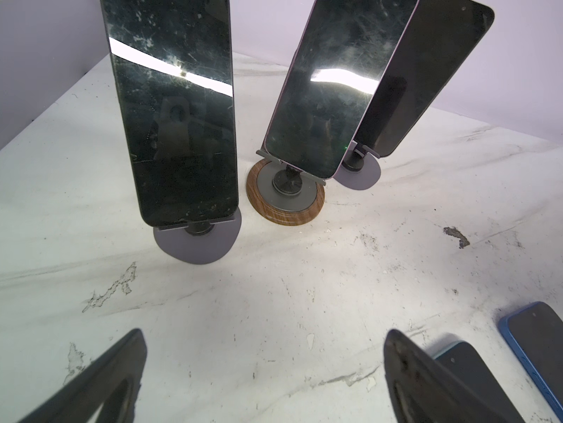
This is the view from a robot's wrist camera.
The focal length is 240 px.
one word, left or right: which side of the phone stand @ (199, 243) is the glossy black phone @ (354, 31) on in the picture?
right
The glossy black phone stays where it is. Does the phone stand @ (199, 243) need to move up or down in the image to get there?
up
